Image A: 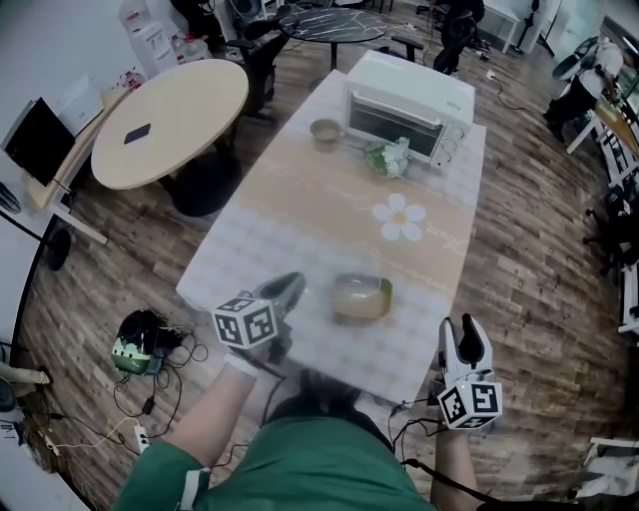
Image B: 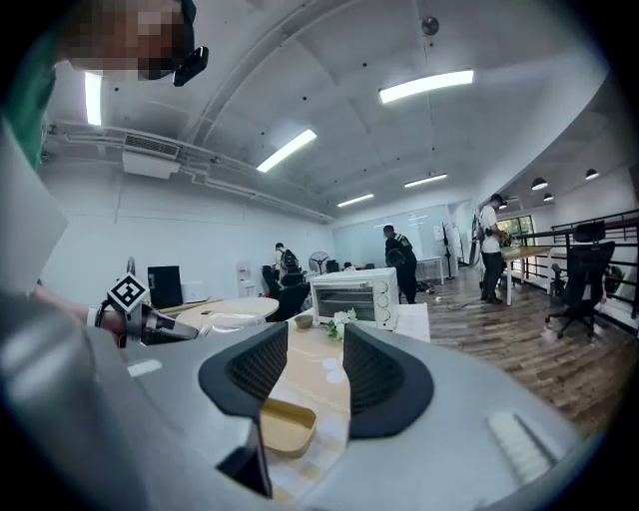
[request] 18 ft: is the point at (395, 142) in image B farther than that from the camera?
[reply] no
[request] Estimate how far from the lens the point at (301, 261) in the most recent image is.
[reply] Approximately 15.7 ft.
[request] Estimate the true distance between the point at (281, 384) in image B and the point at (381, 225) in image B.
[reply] It's about 17.4 ft.
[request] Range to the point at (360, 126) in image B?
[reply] 8.1 ft.
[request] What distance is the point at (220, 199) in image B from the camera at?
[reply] 9.7 ft from the camera.
